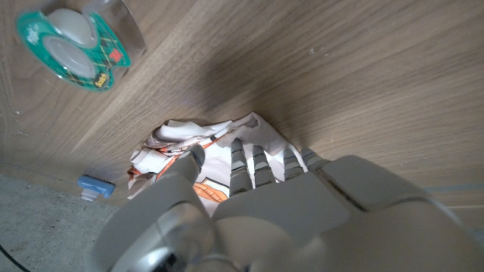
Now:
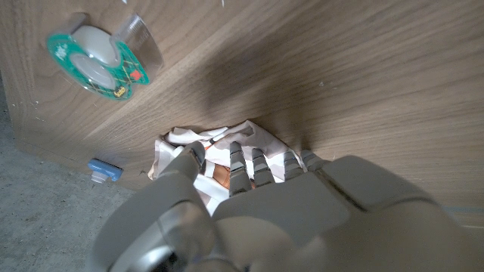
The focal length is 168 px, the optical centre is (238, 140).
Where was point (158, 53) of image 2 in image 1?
[139, 34]
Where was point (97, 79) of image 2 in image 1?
[75, 68]
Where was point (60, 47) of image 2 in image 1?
[30, 29]
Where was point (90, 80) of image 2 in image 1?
[67, 70]
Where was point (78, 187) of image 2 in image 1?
[68, 210]
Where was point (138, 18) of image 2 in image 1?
out of view
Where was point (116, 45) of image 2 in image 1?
[91, 19]
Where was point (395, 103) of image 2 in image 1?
[389, 65]
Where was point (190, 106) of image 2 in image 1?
[179, 96]
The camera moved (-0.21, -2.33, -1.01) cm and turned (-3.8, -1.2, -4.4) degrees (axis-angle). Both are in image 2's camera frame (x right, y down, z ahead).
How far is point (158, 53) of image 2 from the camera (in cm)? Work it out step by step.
Match in image 1: (139, 34)
Lens distortion: small, but non-square pixels can throw off triangulation
Estimated depth ≈ 12.9 cm
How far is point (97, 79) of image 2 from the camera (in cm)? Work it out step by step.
Match in image 1: (75, 68)
Lens distortion: small, but non-square pixels can throw off triangulation
Estimated depth ≈ 13.7 cm
